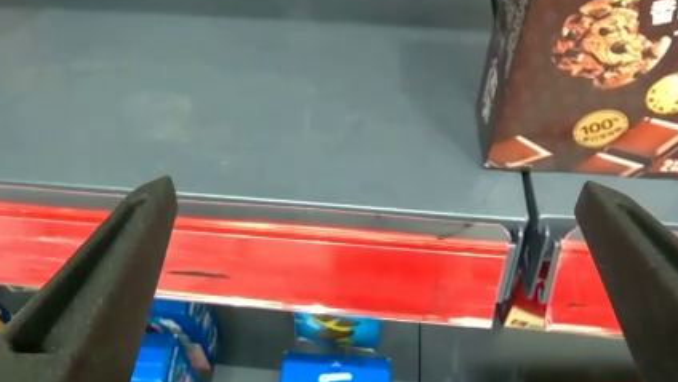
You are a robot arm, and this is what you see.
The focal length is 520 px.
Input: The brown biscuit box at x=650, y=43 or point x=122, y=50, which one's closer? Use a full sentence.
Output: Of point x=122, y=50 and the brown biscuit box at x=650, y=43, the lower depth value goes to the brown biscuit box at x=650, y=43.
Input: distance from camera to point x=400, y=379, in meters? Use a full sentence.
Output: The z-distance from the camera to point x=400, y=379 is 0.590 m.
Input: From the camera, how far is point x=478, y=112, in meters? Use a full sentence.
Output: The camera is separated from point x=478, y=112 by 0.246 m.
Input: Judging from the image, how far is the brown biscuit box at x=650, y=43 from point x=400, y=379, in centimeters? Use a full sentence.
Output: Between the brown biscuit box at x=650, y=43 and point x=400, y=379, the distance is 49.6 cm.
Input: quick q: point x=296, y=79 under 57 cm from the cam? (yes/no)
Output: Yes.
